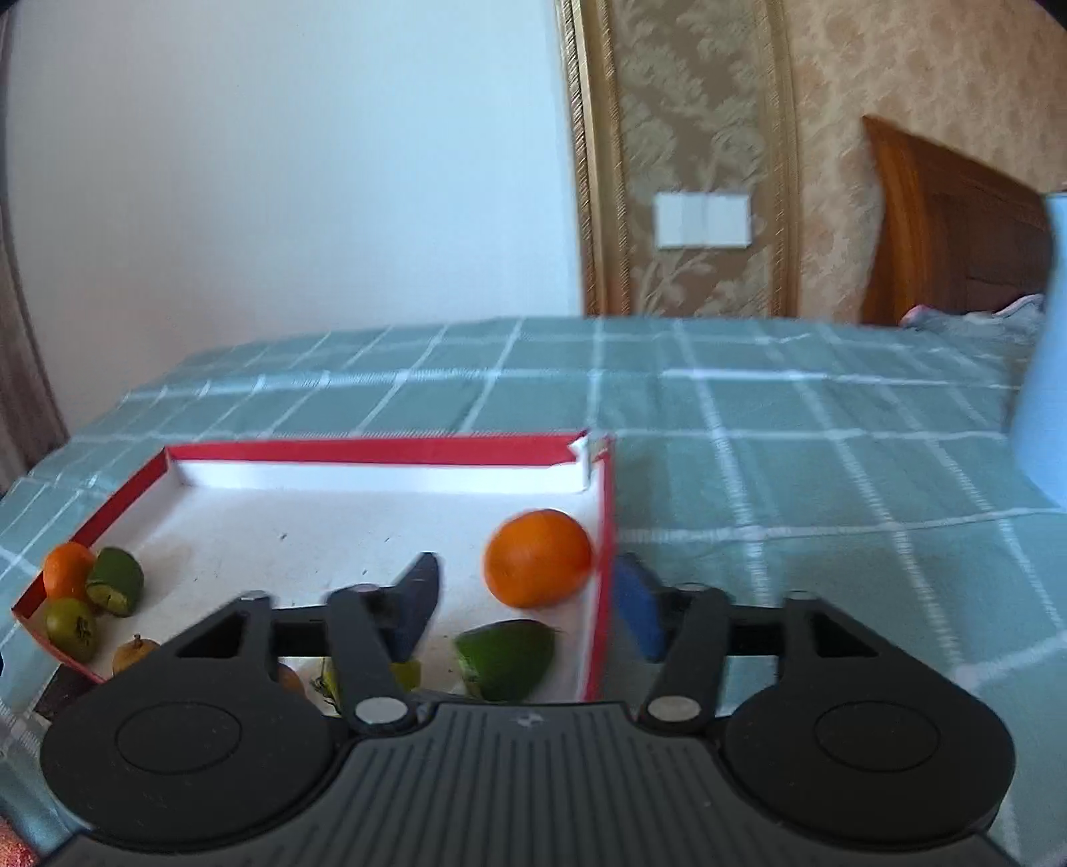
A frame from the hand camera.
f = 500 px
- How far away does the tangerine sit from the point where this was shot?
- about 7.3 inches
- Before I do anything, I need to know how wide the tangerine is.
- about 1.8 inches
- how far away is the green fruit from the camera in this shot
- about 6.3 inches
